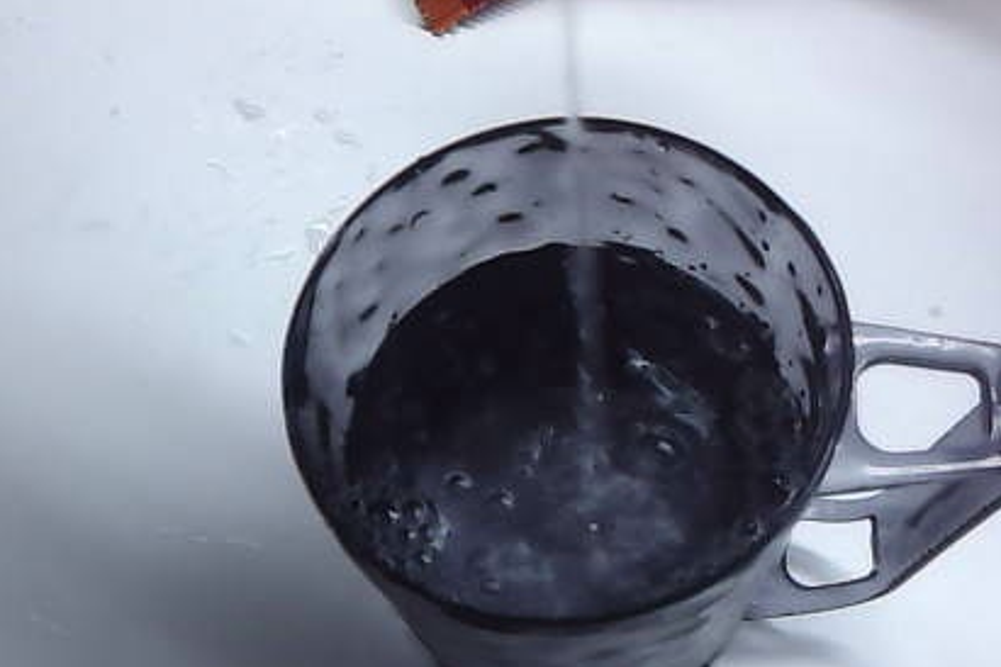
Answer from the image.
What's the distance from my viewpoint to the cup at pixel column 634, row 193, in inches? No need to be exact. About 7 in from the camera.
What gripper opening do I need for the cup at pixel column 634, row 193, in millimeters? Something like 74 mm.
